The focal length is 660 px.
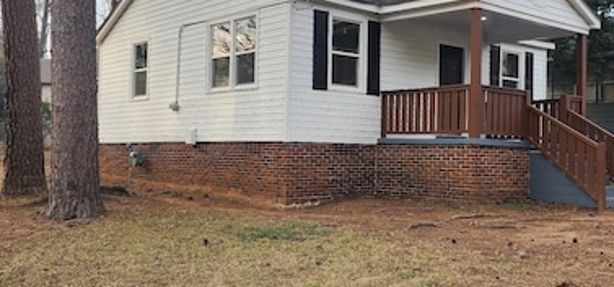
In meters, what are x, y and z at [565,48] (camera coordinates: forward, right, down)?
(19.85, 7.94, -2.92)

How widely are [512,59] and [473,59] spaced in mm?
5158

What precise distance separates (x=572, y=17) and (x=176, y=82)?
7687 millimetres

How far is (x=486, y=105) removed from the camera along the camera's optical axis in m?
10.4

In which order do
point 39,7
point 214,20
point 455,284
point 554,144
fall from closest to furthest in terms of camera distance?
point 455,284
point 554,144
point 214,20
point 39,7

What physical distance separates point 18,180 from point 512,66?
10.3 metres

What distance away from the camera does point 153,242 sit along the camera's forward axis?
6.87 meters

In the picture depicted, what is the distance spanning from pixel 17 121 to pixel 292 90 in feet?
13.3

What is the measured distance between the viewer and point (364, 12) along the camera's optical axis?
37.2 ft

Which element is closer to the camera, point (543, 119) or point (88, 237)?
point (88, 237)

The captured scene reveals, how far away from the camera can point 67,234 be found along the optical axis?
7251 mm

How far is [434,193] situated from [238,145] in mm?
3413

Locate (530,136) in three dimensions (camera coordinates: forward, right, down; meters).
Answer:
(10.72, 3.67, -0.12)

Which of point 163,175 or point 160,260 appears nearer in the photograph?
point 160,260

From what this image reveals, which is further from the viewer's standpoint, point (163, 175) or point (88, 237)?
point (163, 175)

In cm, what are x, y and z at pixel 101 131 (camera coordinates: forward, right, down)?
(1555, -470, -29)

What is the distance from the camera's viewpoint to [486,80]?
1378cm

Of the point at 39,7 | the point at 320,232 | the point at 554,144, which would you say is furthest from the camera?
the point at 39,7

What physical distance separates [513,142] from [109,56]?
370 inches

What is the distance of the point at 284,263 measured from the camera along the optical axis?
588cm

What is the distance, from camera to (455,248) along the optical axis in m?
6.39

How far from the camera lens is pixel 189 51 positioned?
12.7 m

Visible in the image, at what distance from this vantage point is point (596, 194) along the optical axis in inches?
378
